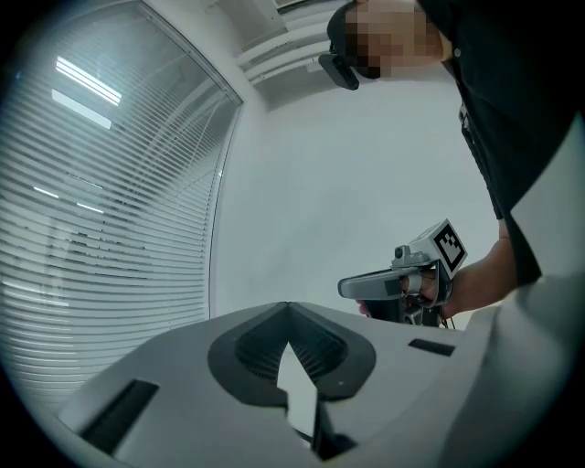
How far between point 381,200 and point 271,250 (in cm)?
65.4

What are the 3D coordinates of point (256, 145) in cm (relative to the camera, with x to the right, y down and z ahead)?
(-28.5, -70.6, 97.0)

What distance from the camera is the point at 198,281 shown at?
478mm

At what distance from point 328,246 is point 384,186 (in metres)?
0.460

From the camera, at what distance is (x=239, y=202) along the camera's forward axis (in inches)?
28.91

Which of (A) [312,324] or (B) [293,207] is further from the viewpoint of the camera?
(B) [293,207]

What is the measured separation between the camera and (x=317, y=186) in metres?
0.770

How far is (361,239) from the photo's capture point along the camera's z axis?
24.89 inches

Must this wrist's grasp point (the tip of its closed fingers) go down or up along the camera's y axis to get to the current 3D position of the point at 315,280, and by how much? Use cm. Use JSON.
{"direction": "down", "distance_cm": 17.4}

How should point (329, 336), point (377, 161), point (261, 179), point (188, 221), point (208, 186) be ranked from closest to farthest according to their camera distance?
1. point (329, 336)
2. point (188, 221)
3. point (208, 186)
4. point (377, 161)
5. point (261, 179)

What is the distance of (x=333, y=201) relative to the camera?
0.720 metres

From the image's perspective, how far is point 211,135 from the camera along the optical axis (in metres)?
0.585

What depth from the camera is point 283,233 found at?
2.505ft

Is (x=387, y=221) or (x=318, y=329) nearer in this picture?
(x=318, y=329)

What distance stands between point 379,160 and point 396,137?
0.284 m

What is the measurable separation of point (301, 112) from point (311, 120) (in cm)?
19.6

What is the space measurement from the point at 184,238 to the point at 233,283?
309 millimetres

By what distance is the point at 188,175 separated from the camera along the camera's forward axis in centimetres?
47.9

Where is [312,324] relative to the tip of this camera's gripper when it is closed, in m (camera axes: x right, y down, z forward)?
(0.004, 0.003, -0.034)

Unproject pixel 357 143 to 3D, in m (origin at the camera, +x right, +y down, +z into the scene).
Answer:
(0.435, -0.607, 0.767)

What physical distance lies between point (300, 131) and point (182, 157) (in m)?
0.884

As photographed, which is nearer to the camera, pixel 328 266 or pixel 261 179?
pixel 328 266

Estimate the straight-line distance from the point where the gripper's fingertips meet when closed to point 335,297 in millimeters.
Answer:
591

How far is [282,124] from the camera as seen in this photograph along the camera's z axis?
1.038m

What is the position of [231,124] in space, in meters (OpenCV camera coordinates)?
(-0.400, -0.725, 0.726)

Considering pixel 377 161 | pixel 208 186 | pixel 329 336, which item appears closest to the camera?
pixel 329 336

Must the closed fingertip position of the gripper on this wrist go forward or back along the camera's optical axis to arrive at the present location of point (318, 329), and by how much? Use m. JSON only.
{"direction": "back", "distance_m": 0.039}
